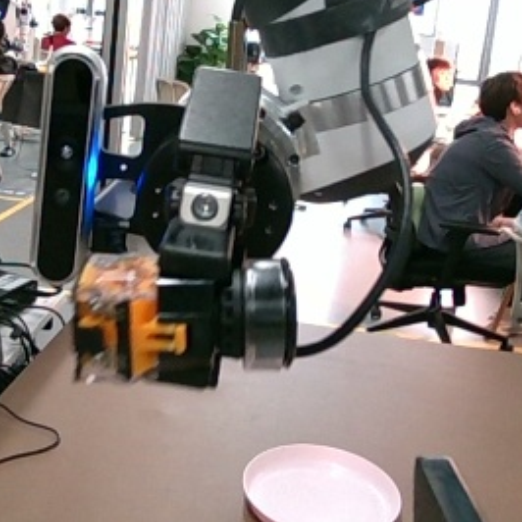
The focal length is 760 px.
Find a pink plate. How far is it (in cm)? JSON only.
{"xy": [322, 491], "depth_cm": 90.5}
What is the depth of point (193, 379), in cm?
40.3
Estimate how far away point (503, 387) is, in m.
1.30
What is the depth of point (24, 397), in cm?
108.7
